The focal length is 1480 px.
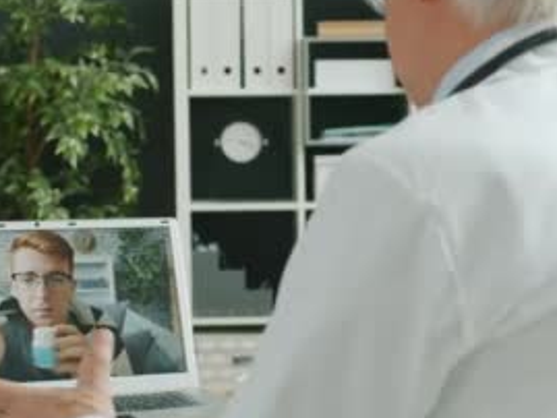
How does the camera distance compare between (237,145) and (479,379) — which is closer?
(479,379)

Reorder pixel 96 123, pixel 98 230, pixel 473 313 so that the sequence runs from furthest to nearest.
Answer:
pixel 96 123 > pixel 98 230 > pixel 473 313

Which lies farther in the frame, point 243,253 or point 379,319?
point 243,253

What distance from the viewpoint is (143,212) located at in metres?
5.44

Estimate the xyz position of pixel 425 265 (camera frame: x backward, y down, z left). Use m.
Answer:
(-1.16, 0.04, -0.12)

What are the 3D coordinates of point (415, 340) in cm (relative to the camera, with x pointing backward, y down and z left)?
(-116, 10, -11)

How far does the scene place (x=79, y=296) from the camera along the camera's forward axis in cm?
227

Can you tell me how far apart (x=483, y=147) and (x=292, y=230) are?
419 centimetres

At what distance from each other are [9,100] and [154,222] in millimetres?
2523

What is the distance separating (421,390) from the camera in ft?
3.86

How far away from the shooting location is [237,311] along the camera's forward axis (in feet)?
16.3

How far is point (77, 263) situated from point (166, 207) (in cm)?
319

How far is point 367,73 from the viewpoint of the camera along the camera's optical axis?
4.94m

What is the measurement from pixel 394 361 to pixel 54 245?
47.9 inches

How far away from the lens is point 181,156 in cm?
493

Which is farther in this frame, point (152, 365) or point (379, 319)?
point (152, 365)

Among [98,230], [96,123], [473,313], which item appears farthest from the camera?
[96,123]

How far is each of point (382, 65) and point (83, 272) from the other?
2.78 metres

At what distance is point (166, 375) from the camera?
233 cm

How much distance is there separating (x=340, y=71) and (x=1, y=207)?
47.6 inches

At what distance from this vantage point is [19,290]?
7.44 ft

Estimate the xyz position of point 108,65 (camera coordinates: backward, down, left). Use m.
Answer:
(-4.95, -0.48, 0.56)

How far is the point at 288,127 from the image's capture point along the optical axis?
541 cm
